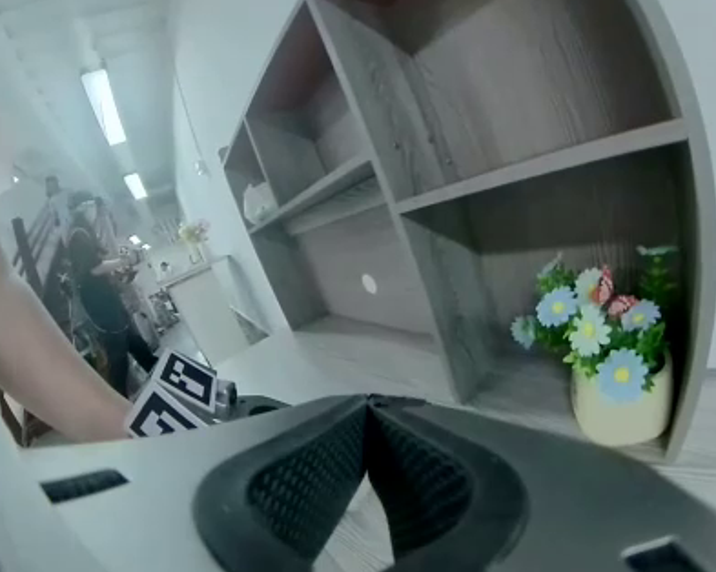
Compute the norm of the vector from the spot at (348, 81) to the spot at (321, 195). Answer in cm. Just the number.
23.9
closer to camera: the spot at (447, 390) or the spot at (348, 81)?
spot at (348, 81)
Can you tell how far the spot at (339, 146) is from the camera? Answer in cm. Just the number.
50.0
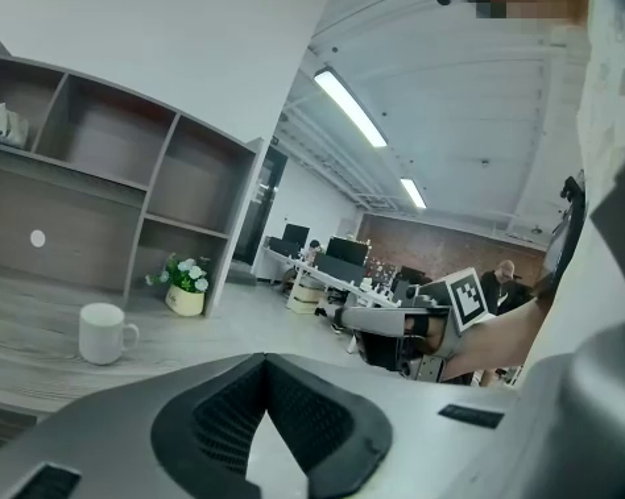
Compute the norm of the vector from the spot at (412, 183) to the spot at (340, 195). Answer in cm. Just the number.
220.0
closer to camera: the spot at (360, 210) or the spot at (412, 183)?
spot at (412, 183)
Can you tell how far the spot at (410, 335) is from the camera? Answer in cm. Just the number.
22.6
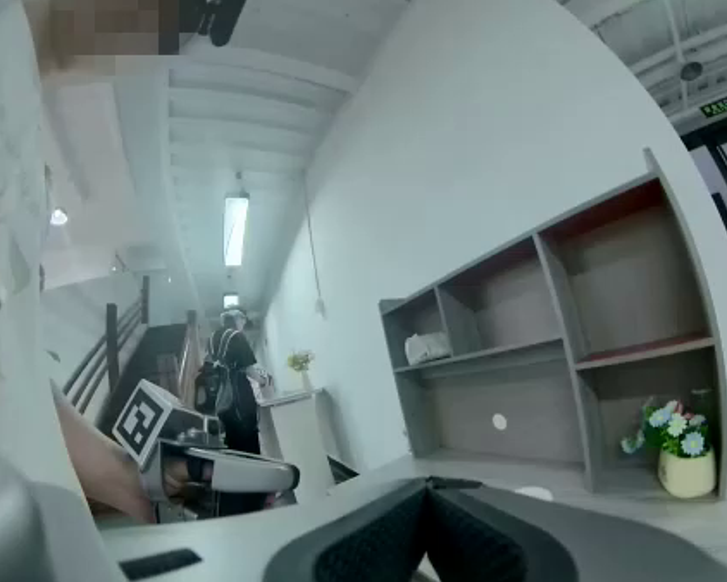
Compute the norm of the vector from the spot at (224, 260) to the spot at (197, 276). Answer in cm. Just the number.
124.8
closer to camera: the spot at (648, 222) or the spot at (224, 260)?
spot at (648, 222)
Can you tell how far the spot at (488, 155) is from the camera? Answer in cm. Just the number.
71.0
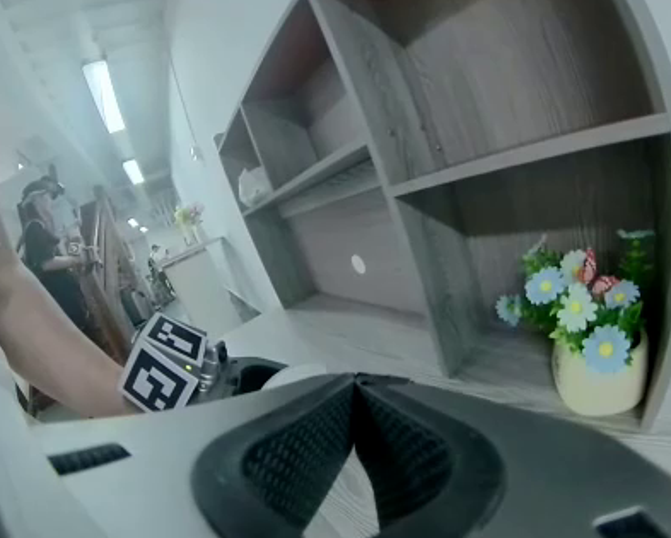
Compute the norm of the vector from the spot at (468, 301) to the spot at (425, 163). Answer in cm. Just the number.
21.7
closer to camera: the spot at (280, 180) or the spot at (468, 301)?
spot at (468, 301)
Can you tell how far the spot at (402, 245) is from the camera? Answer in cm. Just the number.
29.4
